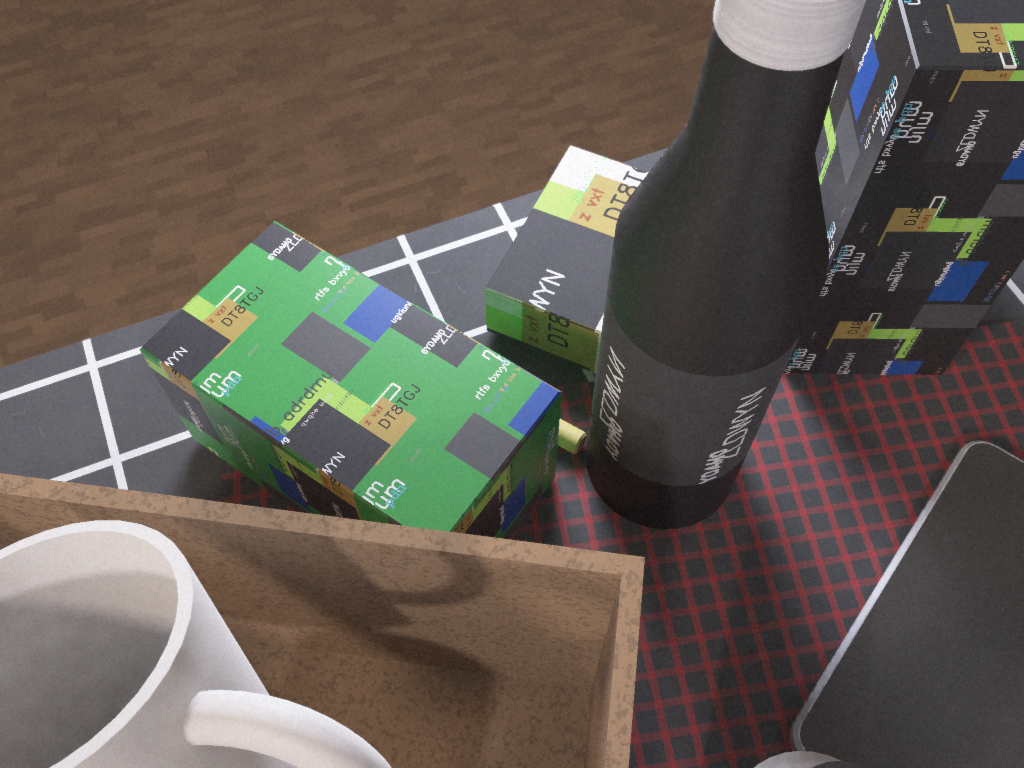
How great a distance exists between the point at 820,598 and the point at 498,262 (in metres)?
0.20

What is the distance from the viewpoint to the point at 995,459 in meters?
0.39

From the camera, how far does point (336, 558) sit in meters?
0.27

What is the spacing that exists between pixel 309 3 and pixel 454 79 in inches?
13.79

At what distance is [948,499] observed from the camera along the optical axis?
38.3 cm

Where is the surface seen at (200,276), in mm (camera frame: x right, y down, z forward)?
(-494, -171, 1593)

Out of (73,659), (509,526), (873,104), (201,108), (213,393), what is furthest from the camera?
(201,108)

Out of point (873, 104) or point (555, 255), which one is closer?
point (873, 104)

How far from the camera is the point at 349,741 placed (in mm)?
185

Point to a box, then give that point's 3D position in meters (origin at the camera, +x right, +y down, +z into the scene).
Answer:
(355, 396), at (-0.053, 0.004, 0.337)

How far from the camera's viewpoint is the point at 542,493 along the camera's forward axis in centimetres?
39.2

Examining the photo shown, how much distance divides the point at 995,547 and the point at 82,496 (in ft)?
1.03

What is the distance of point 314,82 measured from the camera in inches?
71.32

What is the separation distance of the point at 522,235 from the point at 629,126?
140.4 centimetres

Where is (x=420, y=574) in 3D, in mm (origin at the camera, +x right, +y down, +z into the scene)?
(-25, 52, 273)

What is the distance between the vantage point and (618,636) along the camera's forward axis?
0.24 m

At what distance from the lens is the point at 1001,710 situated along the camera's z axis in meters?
0.34

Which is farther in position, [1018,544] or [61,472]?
[61,472]
